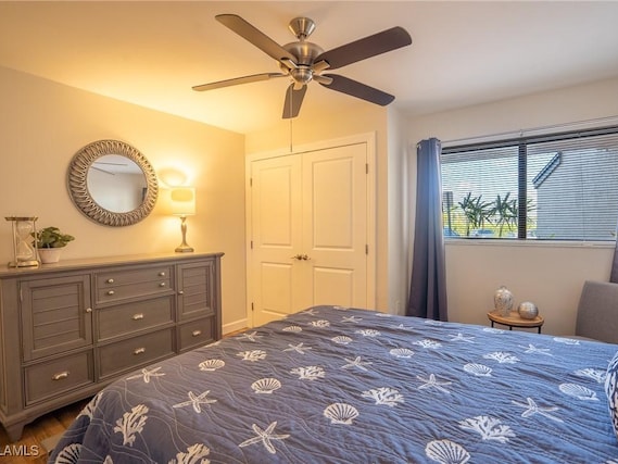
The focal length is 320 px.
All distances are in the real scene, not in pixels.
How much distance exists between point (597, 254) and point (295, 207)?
270cm

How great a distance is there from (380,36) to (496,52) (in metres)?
1.23

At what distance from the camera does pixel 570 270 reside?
2.66 m

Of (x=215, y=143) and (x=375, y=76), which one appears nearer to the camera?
(x=375, y=76)

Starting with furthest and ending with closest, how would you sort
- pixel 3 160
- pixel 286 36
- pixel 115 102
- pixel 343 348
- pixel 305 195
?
1. pixel 305 195
2. pixel 115 102
3. pixel 3 160
4. pixel 286 36
5. pixel 343 348

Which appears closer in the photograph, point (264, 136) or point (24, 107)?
point (24, 107)

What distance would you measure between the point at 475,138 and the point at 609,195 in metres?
1.13

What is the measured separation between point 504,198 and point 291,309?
8.05ft

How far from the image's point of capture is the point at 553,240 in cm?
278

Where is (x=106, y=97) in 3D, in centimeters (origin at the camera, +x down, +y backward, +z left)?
(-117, -282, 175)

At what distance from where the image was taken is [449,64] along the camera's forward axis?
2.29 meters

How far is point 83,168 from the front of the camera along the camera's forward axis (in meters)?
2.66

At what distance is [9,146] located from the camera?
2.32 metres

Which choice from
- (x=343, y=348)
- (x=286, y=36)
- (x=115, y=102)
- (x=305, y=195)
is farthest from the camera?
(x=305, y=195)

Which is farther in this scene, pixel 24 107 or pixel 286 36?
pixel 24 107

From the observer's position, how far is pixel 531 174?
288 cm

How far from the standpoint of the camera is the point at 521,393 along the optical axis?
1.09m

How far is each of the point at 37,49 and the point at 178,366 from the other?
2.21 metres

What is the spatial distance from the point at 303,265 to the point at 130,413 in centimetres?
264

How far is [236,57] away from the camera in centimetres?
217

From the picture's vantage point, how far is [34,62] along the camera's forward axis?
222 centimetres

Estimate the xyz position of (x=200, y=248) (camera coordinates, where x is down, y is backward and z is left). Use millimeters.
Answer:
(179, -3592, 1199)

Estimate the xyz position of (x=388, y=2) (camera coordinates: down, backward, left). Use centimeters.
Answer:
(-118, -166, -41)
